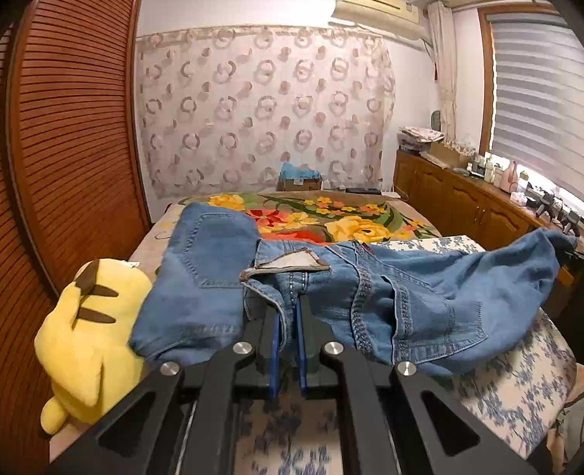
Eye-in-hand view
Comparing the spot at (332,151) and the spot at (113,212), the more distant object is the spot at (332,151).
Measured in 3D, the distance from the spot at (191,93) to the spot at (332,151) is 1.33 metres.
Seen from the camera, the spot at (161,56) lies at a depth of 1.29 metres.
The spot at (323,163) lies at roughly 2.04 metres from the camera.
In the comparison between the spot at (277,72) and the spot at (393,111), the closer to the camera is the spot at (277,72).
The distance from the camera to the spot at (191,93) is 1.54 metres.
